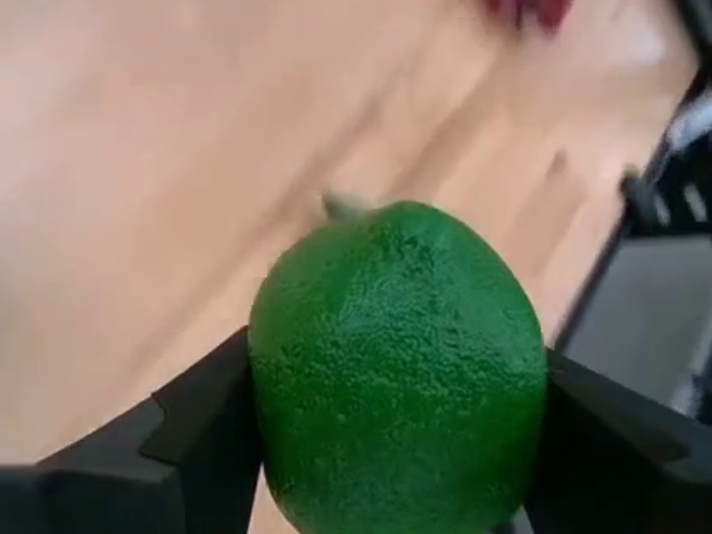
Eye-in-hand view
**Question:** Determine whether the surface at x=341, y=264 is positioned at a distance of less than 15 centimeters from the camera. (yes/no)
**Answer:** yes

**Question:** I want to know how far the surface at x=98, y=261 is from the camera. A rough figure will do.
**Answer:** 25 centimeters

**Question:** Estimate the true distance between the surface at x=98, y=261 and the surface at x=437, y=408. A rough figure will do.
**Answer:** 22 centimeters

